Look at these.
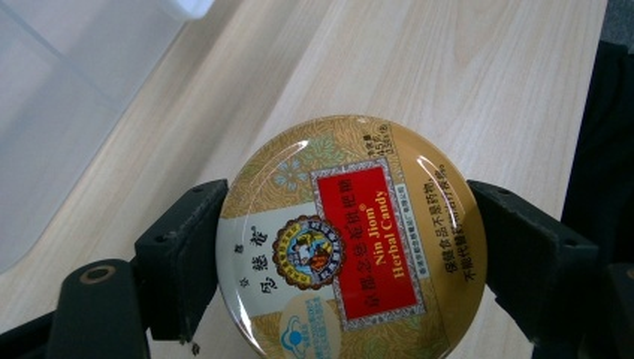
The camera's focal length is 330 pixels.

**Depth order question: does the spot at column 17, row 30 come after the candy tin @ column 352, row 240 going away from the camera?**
yes

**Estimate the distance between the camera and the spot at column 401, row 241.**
around 79 mm

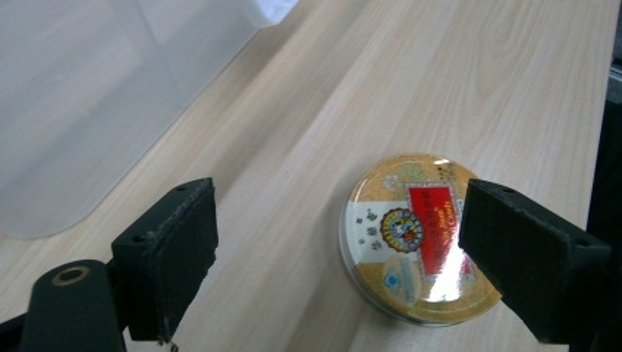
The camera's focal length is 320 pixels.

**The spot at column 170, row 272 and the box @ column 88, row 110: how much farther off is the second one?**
around 101 mm

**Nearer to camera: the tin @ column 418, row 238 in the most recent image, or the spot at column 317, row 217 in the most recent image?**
the tin @ column 418, row 238 in the most recent image

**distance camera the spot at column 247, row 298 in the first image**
around 76 mm

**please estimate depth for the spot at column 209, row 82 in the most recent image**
around 182 mm

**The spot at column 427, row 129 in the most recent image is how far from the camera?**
around 179 mm

